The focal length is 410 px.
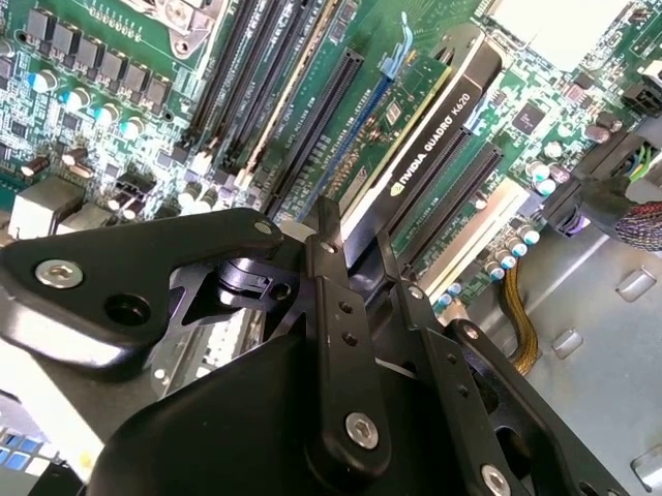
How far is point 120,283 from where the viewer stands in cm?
7.0

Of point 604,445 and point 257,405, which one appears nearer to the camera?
point 257,405

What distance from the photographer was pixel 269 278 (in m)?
0.110

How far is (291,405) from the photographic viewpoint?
0.070 metres

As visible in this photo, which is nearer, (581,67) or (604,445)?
(604,445)

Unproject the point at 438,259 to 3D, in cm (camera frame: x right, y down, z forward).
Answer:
(6.0, 0.7, 22.7)

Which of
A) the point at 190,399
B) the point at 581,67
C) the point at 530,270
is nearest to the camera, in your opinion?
the point at 190,399

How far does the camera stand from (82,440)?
56 millimetres

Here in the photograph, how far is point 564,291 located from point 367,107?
0.434ft

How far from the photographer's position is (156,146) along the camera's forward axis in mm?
200

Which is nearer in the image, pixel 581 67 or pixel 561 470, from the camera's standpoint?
pixel 561 470

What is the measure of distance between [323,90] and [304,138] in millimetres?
24

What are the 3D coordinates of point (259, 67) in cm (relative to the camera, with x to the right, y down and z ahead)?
(-3.1, -8.0, 18.0)

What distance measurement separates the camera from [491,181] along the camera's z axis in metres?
0.208

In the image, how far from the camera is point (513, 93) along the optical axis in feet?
0.615

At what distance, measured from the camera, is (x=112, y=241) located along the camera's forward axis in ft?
0.254

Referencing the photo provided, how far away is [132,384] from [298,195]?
0.155 meters

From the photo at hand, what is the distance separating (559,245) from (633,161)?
0.184ft

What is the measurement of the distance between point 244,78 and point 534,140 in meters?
0.140

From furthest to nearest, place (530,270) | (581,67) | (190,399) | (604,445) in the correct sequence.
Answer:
(530,270), (581,67), (604,445), (190,399)

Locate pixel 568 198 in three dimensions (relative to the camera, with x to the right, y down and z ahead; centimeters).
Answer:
(11.7, -2.4, 19.9)

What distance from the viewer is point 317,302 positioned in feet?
0.296

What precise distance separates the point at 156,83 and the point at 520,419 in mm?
186
